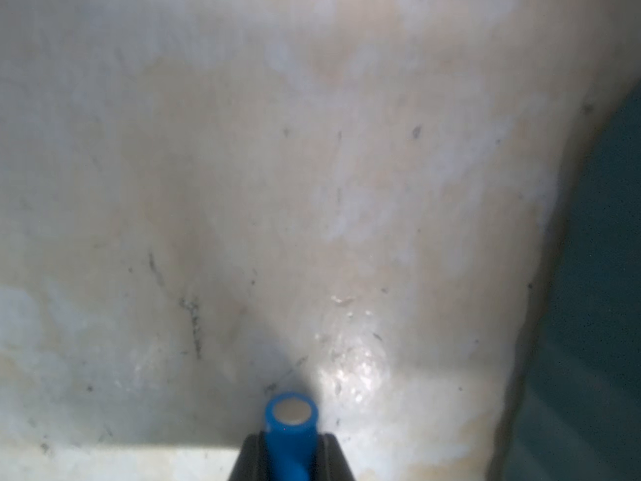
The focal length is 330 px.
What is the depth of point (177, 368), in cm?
9.0
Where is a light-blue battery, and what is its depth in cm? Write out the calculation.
Position in the image: (289, 412)
Opposite edges: (269, 474), (310, 474)
Span in pixels = 310 - 269 = 41 px
Actual span ~ 1.1 cm
Distance from the camera = focal length * actual span / span in pixels = 330 * 1.1 / 41 = 8.9 cm
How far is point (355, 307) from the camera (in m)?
0.090
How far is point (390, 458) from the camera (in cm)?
10.5
